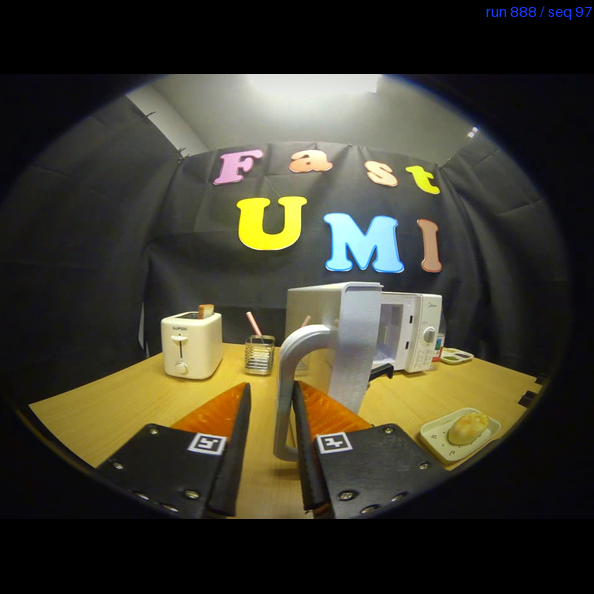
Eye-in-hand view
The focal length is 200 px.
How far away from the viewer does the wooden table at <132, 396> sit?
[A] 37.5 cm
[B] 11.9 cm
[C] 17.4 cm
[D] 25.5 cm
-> [D] 25.5 cm
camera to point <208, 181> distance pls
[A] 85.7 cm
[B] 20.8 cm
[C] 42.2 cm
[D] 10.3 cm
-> [A] 85.7 cm
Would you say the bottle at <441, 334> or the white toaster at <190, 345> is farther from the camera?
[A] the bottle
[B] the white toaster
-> [A] the bottle
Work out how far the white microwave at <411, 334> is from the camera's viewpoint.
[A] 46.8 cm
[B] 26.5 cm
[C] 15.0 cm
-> [A] 46.8 cm
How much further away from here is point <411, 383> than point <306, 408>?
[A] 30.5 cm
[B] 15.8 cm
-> [A] 30.5 cm
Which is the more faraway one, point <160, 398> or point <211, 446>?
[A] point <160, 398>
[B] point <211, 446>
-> [A] point <160, 398>
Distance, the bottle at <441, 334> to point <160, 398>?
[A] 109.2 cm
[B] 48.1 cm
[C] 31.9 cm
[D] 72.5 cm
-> [D] 72.5 cm
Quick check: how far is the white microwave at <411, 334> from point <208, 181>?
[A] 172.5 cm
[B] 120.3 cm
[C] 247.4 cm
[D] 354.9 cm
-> [B] 120.3 cm
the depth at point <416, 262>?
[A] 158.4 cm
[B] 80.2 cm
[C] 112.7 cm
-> [B] 80.2 cm
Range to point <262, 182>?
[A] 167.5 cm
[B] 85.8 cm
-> [B] 85.8 cm
